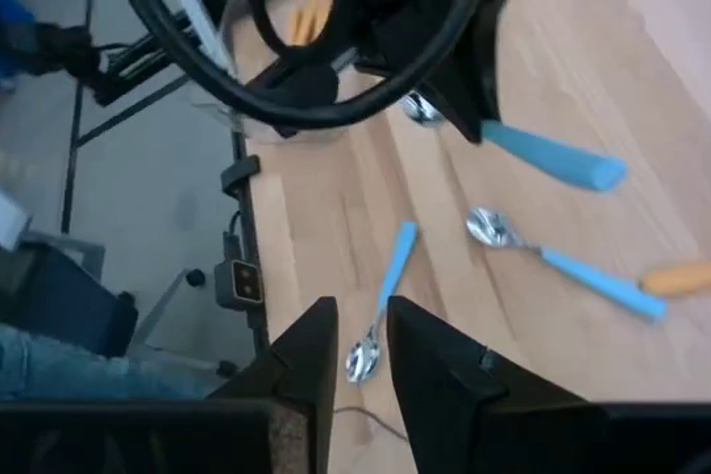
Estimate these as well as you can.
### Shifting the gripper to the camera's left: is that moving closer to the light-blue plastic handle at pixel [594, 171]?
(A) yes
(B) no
B

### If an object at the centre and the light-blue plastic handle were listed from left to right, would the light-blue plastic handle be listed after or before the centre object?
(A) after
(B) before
A

